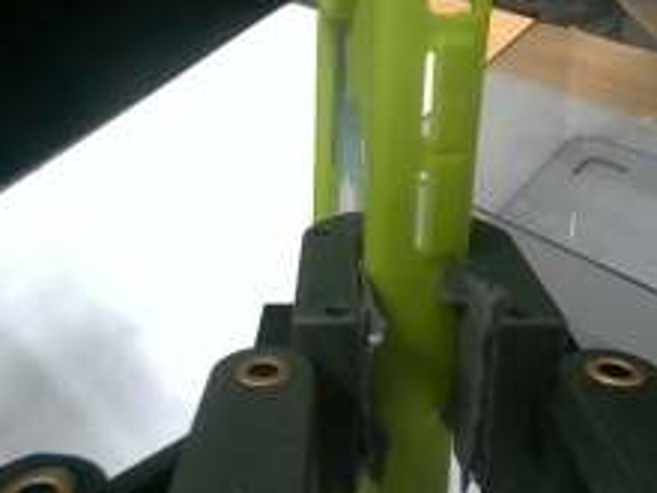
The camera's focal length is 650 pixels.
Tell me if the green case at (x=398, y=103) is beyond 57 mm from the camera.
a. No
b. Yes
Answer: b
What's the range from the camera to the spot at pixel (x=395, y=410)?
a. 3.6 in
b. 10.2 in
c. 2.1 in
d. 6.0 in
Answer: a
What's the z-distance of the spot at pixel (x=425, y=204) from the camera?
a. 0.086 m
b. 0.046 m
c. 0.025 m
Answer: a
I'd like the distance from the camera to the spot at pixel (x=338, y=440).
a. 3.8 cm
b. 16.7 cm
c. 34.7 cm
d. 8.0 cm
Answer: d
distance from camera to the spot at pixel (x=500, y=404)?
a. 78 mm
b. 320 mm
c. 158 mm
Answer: a
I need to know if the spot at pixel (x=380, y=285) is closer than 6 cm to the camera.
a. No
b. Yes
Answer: a
